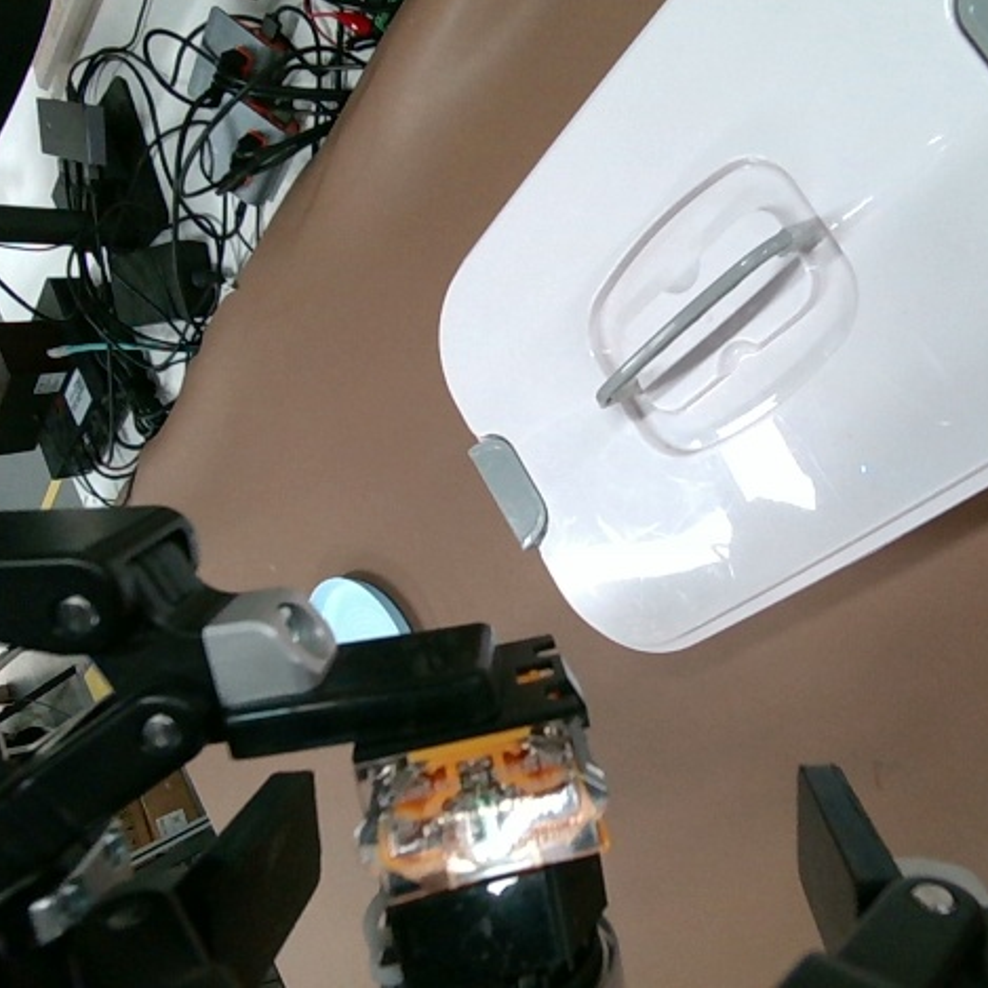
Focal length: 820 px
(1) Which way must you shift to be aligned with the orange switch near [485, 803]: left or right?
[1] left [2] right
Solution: 1
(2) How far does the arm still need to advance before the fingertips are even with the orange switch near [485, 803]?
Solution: 22 millimeters
